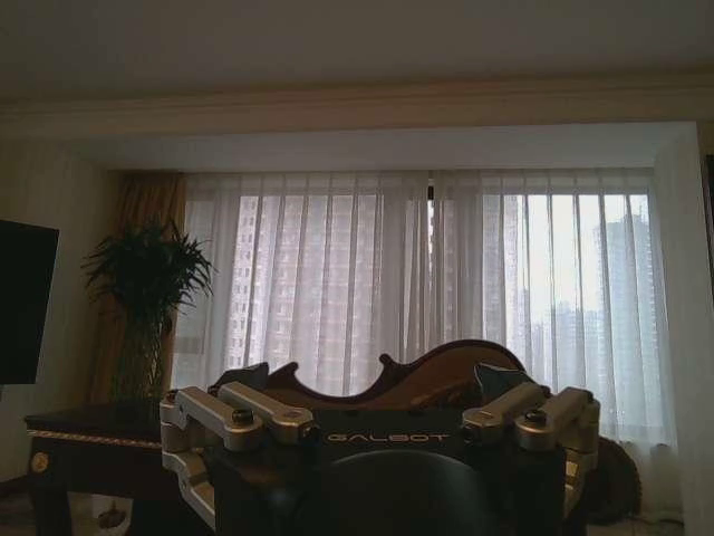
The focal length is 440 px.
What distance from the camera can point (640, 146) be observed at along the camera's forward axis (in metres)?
2.586

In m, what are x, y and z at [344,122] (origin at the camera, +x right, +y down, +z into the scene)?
(-0.046, -0.865, 2.525)

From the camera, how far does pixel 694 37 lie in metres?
1.996

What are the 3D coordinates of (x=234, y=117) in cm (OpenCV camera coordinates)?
(-70.9, -92.9, 262.8)

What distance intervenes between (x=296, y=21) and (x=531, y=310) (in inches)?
92.15

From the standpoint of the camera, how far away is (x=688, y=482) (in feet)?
7.403

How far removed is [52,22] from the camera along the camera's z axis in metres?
2.007

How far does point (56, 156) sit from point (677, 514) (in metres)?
4.632

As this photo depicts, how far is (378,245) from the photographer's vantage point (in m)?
3.289

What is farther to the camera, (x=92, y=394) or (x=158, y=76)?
(x=92, y=394)

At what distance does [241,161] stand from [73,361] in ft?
6.183

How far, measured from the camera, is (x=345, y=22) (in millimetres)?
1966

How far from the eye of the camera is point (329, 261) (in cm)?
332.0

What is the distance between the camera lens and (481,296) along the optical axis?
3.131m

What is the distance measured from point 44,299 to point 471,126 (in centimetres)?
270.5

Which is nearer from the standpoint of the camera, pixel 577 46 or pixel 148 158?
pixel 577 46

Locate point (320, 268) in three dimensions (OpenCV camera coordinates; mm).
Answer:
(-238, -22, 3319)

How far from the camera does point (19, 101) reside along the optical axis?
2773 mm

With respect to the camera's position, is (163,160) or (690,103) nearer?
(690,103)

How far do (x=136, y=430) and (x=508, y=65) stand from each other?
91.15 inches

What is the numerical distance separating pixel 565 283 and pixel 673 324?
0.747 m
